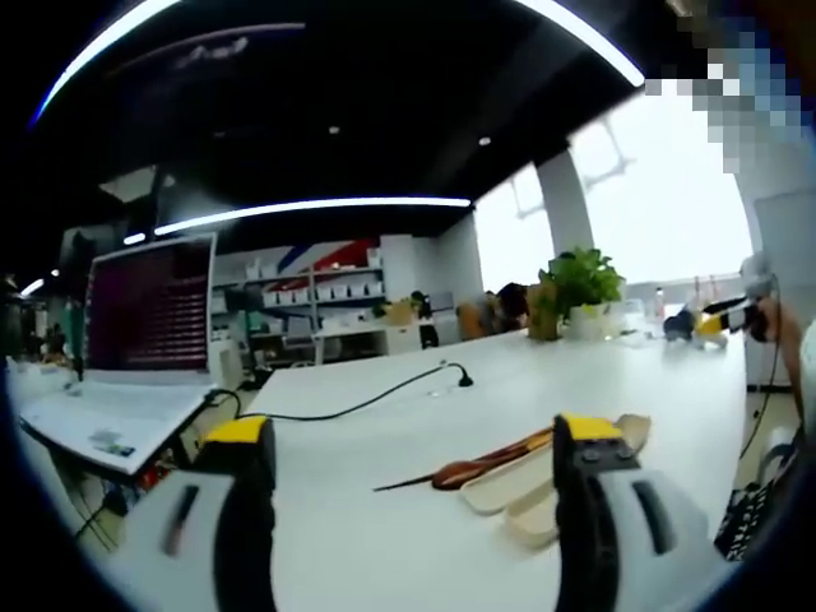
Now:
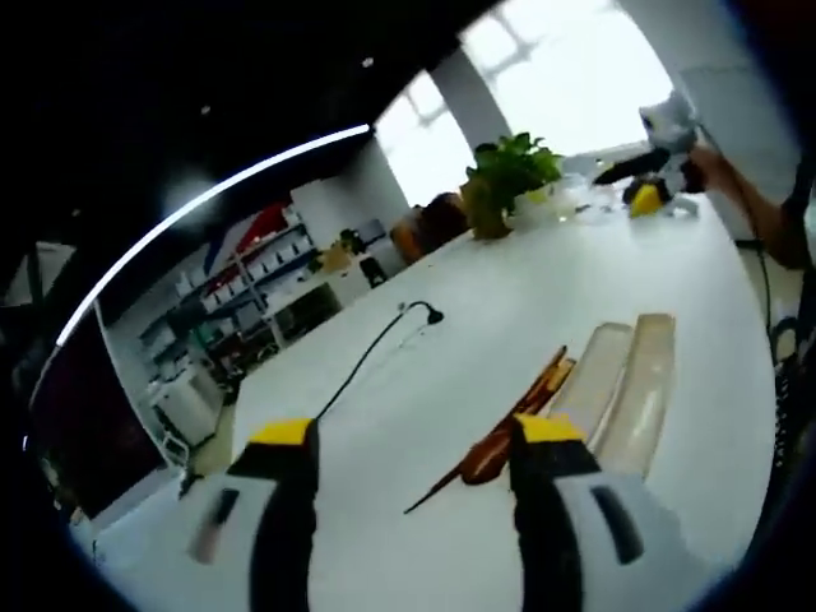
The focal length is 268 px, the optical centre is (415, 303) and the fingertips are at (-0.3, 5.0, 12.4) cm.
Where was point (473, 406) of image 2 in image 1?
[465, 443]
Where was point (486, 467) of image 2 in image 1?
[453, 481]
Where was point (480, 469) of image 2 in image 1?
[448, 481]
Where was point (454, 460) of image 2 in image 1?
[432, 471]
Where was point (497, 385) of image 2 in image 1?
[488, 435]
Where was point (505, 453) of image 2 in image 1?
[471, 476]
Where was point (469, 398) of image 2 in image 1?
[464, 438]
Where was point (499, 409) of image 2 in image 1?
[483, 451]
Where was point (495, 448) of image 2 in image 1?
[467, 471]
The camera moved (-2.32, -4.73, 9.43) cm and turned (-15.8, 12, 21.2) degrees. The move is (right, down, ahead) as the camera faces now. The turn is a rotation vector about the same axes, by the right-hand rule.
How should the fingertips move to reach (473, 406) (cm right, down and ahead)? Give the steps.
Match in image 1: (465, 443)
Lens distortion: too large to triangulate
Depth by eye ≈ 29.9 cm
Right of the camera ≈ 7.0 cm
Down from the camera ≈ 12.3 cm
Offset = (right, down, depth) - fingertips = (7.0, 12.3, 29.9) - (-0.3, 5.0, 12.4) = (7.3, 7.3, 17.5) cm
Between the fingers? no
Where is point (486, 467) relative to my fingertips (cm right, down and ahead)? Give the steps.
Match in image 1: (453, 481)
Lens distortion: noticeable, but triangulation still works here
With the camera's turn undone = (453, 481) rotated by (15.8, -12, -21.2) degrees = (437, 375)
Shift in y = 375 - 467 = -92 px
Pixels from centre = 375 - 303 = 72 px
Depth = (focal length · move down - pixels from centre · move ahead) / shift = (268 · (-4.73) - 72 · 9.43) / (-92) = (-1267.64 - 678.96) / (-92) = -1946.6 / (-92) = 21.2 cm
Right of the camera ≈ 6.7 cm
Down from the camera ≈ 15.4 cm
Offset = (right, down, depth) - fingertips = (6.7, 15.4, 21.2) - (-0.3, 5.0, 12.4) = (7.0, 10.4, 8.8) cm
Between the fingers? no
